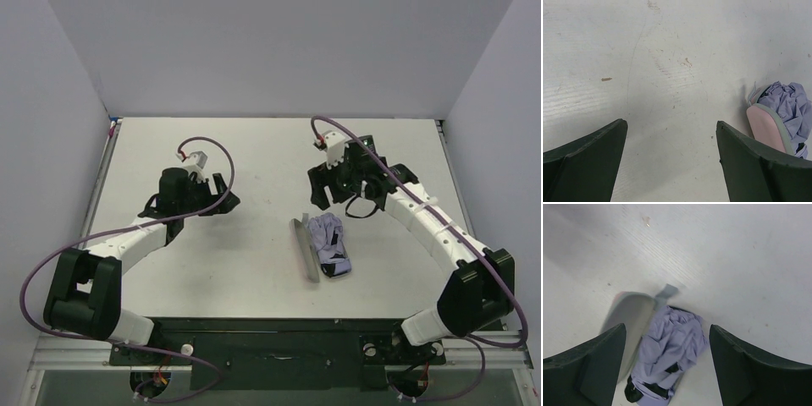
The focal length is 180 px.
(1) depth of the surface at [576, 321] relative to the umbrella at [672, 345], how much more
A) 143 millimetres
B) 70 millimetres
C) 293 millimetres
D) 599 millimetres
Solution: B
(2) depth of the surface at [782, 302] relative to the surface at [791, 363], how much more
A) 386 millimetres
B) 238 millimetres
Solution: B
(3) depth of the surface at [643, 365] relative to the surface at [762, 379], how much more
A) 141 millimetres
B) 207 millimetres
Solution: B
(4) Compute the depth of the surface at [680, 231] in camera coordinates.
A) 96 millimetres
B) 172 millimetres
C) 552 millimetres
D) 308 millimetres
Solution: D
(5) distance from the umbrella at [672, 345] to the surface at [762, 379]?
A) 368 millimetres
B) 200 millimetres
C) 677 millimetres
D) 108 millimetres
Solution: B
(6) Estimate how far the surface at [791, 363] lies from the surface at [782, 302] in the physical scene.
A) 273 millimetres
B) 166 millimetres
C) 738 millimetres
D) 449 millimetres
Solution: A
